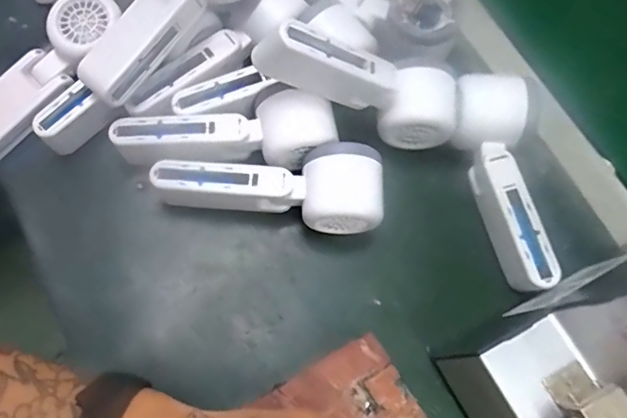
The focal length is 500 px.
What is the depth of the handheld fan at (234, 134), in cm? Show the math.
Endpoints: (122, 156), (333, 112)
True size ~ 16.5 cm
Size in the image = sqrt((333 - 122)**2 + (156 - 112)**2) = 216 px
Depth = focal length * true size / size in the image = 500 * 16.5 / 216 = 38.2 cm
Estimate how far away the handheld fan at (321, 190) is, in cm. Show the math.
Endpoints: (153, 188), (383, 188)
True size ~ 17.1 cm
Size in the image = 383 - 153 = 230 px
Depth = focal length * true size / size in the image = 500 * 17.1 / 230 = 37.2 cm
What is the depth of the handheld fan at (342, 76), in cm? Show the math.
Endpoints: (251, 54), (456, 118)
True size ~ 15.6 cm
Size in the image = sqrt((456 - 251)**2 + (118 - 54)**2) = 215 px
Depth = focal length * true size / size in the image = 500 * 15.6 / 215 = 36.3 cm
